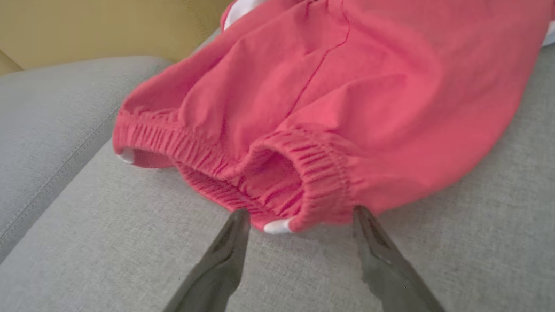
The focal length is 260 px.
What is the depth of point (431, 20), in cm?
15.4
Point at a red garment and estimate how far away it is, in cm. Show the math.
Location: (338, 107)
Opposite edges: (120, 110), (515, 110)
Span in pixels = 515 - 120 = 395 px
True span ≈ 21.0 cm
Distance = focal length × true span / span in pixels = 260 × 21.0 / 395 = 13.8 cm
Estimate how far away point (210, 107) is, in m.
0.14
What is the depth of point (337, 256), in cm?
12.3
